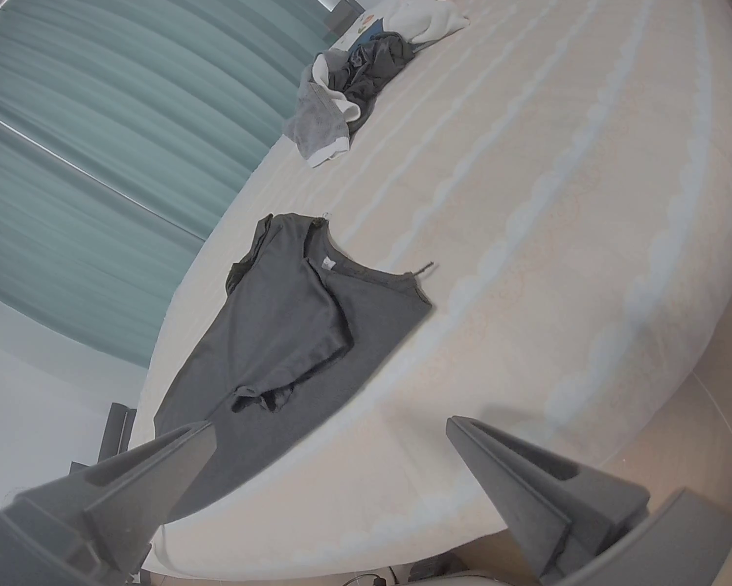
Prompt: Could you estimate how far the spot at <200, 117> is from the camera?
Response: about 113 centimeters

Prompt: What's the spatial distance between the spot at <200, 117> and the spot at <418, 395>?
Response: about 179 centimeters

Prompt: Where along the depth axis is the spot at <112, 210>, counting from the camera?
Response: about 116 centimeters

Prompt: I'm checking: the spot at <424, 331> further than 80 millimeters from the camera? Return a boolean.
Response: true

